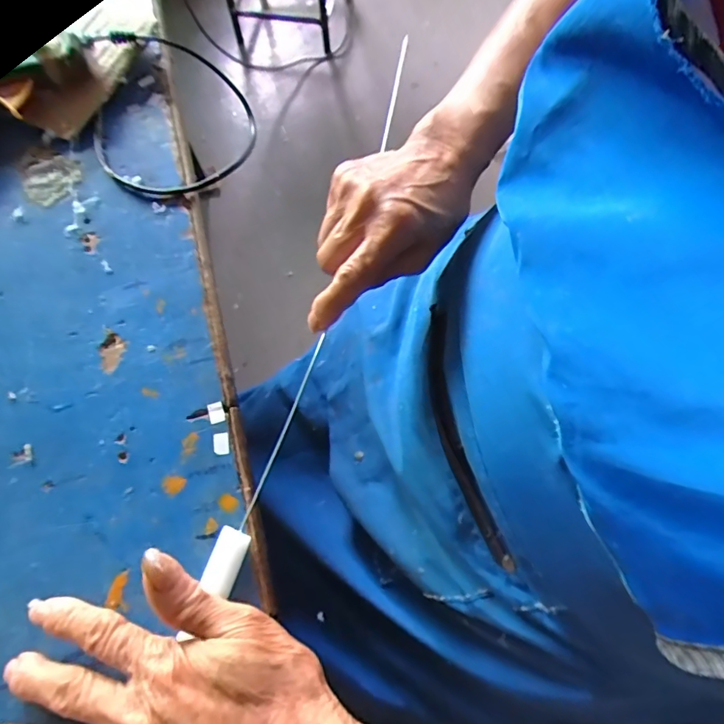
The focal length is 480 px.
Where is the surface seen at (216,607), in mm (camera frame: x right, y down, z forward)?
(-66, 111, 219)

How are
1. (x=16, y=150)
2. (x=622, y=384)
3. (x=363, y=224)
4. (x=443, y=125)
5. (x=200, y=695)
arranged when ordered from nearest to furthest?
(x=622, y=384), (x=200, y=695), (x=363, y=224), (x=443, y=125), (x=16, y=150)

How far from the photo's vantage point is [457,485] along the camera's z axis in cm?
27.3

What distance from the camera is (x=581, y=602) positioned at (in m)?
0.232

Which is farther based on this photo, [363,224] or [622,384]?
[363,224]

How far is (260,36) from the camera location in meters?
1.205

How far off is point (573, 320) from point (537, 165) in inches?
3.00

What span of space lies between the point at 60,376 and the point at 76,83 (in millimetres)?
235

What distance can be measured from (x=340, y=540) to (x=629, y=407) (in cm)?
29.3

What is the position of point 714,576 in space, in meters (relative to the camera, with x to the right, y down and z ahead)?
(0.093, 0.057, 0.128)

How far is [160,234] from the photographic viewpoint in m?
0.326

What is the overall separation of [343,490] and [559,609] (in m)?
0.177

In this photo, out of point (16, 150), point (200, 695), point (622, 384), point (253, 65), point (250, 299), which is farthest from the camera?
point (253, 65)

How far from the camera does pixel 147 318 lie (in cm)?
30.4

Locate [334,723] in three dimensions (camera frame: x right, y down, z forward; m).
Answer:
(-0.011, 0.150, 0.200)

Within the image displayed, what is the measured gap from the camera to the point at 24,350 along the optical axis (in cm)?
29.6

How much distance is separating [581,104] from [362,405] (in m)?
0.256

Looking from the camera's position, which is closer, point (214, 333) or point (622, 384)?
point (622, 384)

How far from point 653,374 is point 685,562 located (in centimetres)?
5.3

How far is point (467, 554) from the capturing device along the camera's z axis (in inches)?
10.71

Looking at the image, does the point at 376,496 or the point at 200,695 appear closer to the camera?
the point at 200,695

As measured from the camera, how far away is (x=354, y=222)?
0.264 metres

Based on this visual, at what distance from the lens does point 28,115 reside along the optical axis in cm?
35.2
